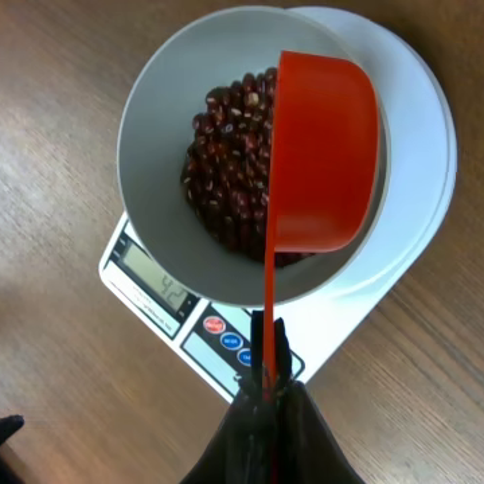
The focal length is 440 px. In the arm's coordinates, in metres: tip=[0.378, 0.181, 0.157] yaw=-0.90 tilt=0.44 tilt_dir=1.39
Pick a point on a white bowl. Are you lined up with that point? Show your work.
White bowl: pixel (143, 149)
Spot straight below the gripper: (357, 286)
Gap right in the picture ≈ -0.097 m
Gap up in the picture ≈ 0.066 m
Picture right, in the arm's axes = (cos(yaw), sin(yaw)) = (cos(-0.90), sin(-0.90)) = (0.622, -0.783)
Picture up, in the arm's axes = (-sin(yaw), cos(yaw)) = (0.783, 0.622)
Move = gap right × picture right + gap up × picture up = -0.097 × (0.622, -0.783) + 0.066 × (0.783, 0.622) = (-0.009, 0.117) m
New position = tip + move = (0.378, 0.181) + (-0.009, 0.117) = (0.369, 0.298) m
Distance to move = √((-0.009)² + 0.117²) = 0.117 m
Lined up (within 0.02 m)? 0.117 ≥ 0.02, so no
